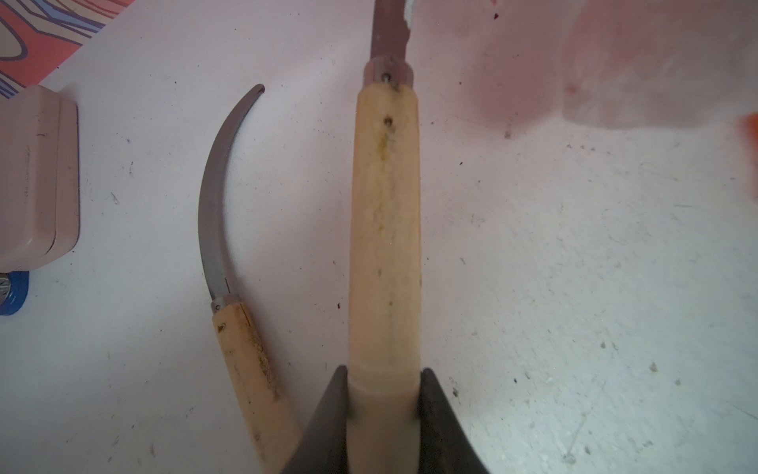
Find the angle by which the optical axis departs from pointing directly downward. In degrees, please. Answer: 19°
